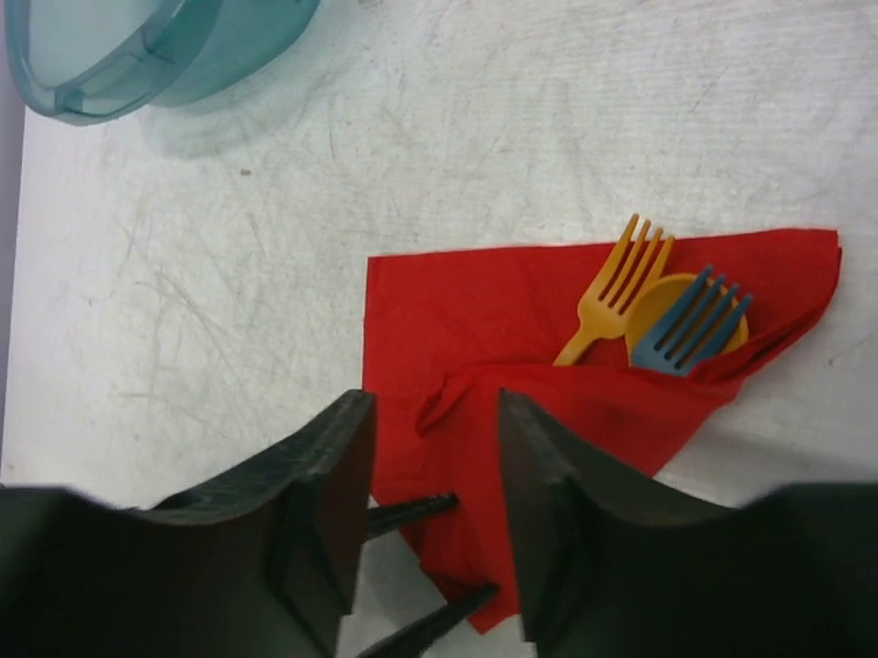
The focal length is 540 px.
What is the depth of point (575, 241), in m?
0.219
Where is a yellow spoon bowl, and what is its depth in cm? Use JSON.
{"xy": [660, 295], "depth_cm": 19.3}
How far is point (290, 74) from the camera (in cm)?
32.1
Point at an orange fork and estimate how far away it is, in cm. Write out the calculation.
Position in the image: (605, 305)
Opposite edges: (572, 364), (657, 228)
Apparent size = √((657 − 572)² + (364 − 228)²) = 160 px
True size ≈ 6.0 cm
Depth = focal length × true size / apparent size = 540 × 6.0 / 160 = 20.2 cm
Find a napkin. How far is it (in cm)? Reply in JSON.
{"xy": [464, 325], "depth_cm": 24.8}
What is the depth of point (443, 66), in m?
0.257
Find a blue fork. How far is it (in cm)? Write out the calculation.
Position in the image: (693, 332)
Opposite edges: (658, 370), (736, 283)
Apparent size = √((736 − 658)² + (370 − 283)²) = 117 px
True size ≈ 3.8 cm
Depth = focal length × true size / apparent size = 540 × 3.8 / 117 = 17.5 cm
